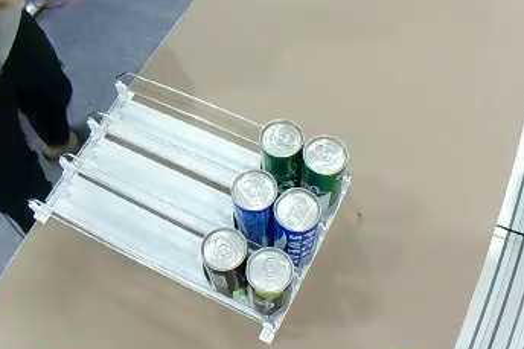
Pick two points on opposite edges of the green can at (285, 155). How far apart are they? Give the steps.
Real size ≈ 4.4 cm
Edge pixels: (262, 155), (300, 155)
Size in the image = 300 − 262 = 38 px
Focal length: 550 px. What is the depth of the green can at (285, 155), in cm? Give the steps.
Depth = focal length × real size ÷ size in the image = 550 × 4.4 ÷ 38 = 63.7 cm
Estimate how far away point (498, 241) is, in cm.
84.5
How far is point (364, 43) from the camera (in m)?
0.86
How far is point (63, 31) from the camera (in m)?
2.12
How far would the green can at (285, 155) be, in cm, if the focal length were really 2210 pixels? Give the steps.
Depth = focal length × real size ÷ size in the image = 2210 × 4.4 ÷ 38 = 255.9 cm
